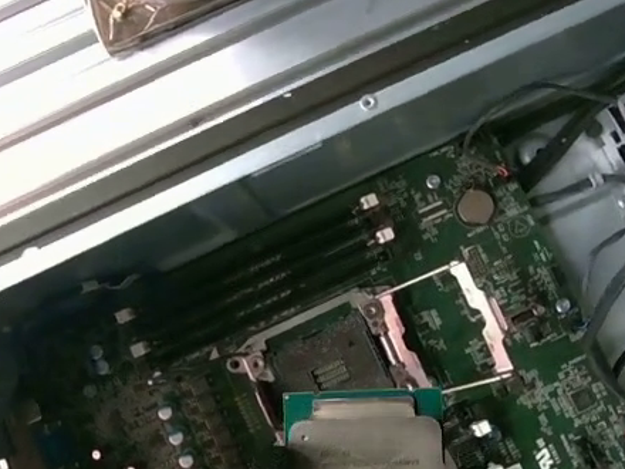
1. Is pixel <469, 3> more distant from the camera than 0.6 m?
no
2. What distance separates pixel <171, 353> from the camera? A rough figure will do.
0.32 m
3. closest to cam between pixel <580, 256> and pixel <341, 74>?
pixel <341, 74>
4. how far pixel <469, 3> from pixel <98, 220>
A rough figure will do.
0.28 m
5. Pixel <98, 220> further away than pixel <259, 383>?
no
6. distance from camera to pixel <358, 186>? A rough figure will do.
0.32 m
